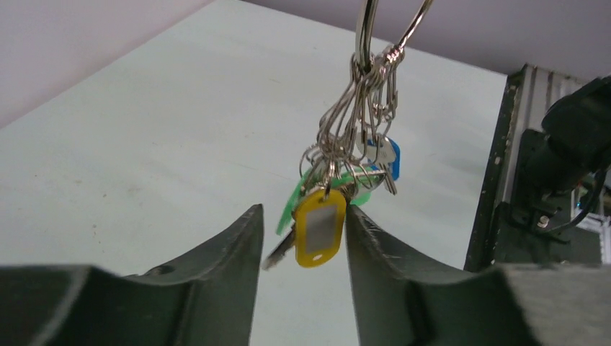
farthest of the spot at (306, 21) and the spot at (512, 103) - the spot at (306, 21)
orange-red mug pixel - can't see any orange-red mug
the spot at (196, 125) camera range - 506 millimetres
yellow-headed key in view - yes
